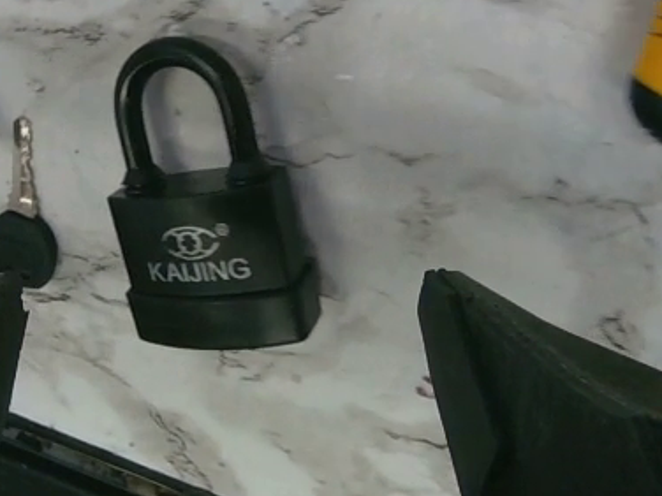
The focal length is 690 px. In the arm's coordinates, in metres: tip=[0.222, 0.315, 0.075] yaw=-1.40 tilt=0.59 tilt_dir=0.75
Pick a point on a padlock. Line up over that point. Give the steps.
Padlock: at (222, 269)
Where the gripper would land: (288, 212)
Error right in the picture ≈ -0.016 m
Error up in the picture ≈ -0.017 m
Picture right, in the arm's axes = (cos(yaw), sin(yaw)) = (cos(-1.40), sin(-1.40)) = (0.170, -0.985)
Picture up, in the arm's axes = (-sin(yaw), cos(yaw)) = (0.985, 0.170)
Move = error right * picture right + error up * picture up = -0.016 * (0.170, -0.985) + (-0.017) * (0.985, 0.170) = (-0.019, 0.013) m
Goal = tip + move = (0.222, 0.315) + (-0.019, 0.013) = (0.203, 0.328) m
Distance to move = sqrt((-0.019)^2 + 0.013^2) = 0.023 m
Lined up before the move (within 0.02 m)? 0.023 >= 0.02, so no
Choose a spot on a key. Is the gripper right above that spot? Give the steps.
Key: at (20, 238)
Where the gripper would land: (288, 212)
Error right in the picture ≈ -0.102 m
Error up in the picture ≈ -0.029 m
Picture right, in the arm's axes = (cos(yaw), sin(yaw)) = (cos(-1.40), sin(-1.40)) = (0.170, -0.985)
Picture up, in the arm's axes = (-sin(yaw), cos(yaw)) = (0.985, 0.170)
Move = error right * picture right + error up * picture up = -0.102 * (0.170, -0.985) + (-0.029) * (0.985, 0.170) = (-0.046, 0.096) m
Goal = tip + move = (0.222, 0.315) + (-0.046, 0.096) = (0.176, 0.411) m
Distance to move = sqrt((-0.046)^2 + 0.096^2) = 0.106 m
Lined up (within 0.02 m)? 0.106 >= 0.02, so no
